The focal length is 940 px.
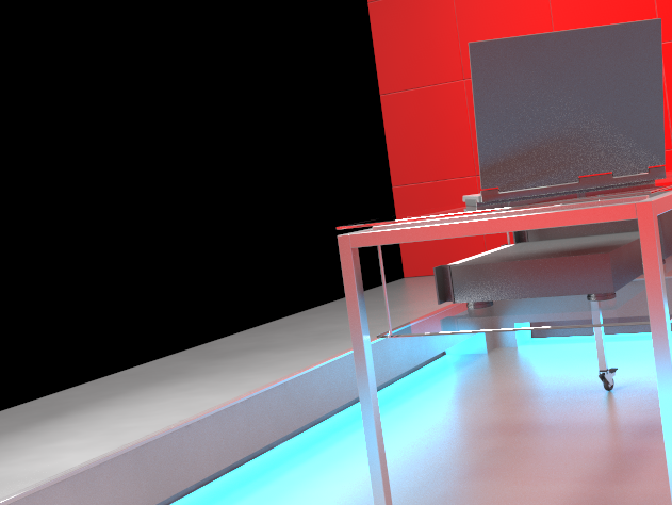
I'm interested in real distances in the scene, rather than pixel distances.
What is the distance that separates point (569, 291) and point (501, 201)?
0.73 feet

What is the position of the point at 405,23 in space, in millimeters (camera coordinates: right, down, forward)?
(367, -1210, 4963)

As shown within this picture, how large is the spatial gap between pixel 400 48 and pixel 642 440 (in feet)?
9.90

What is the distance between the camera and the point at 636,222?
86.4 inches

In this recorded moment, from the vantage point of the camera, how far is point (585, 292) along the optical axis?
178 centimetres

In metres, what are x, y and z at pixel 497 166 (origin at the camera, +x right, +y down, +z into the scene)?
(0.29, -0.15, 1.67)

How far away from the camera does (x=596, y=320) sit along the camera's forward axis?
1569 millimetres

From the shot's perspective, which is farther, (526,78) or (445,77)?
(445,77)

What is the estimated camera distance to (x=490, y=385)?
337cm

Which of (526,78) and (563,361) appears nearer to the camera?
(526,78)

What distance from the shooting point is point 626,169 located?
1.68 metres

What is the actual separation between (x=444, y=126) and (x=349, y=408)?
81.4 inches

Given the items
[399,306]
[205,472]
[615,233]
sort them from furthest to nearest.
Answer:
1. [399,306]
2. [205,472]
3. [615,233]

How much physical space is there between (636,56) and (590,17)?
305 cm

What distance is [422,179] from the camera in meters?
5.02

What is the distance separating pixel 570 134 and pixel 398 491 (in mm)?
1088

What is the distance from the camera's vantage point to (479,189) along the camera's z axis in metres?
4.86

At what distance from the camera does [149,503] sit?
2.18 meters

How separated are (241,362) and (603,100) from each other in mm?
1759

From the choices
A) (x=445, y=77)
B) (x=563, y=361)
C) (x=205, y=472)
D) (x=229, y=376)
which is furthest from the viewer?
(x=445, y=77)

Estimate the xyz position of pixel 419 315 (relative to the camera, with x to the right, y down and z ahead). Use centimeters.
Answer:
(32, 24, 359)

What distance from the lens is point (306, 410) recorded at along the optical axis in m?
2.76

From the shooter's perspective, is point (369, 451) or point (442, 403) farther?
point (442, 403)
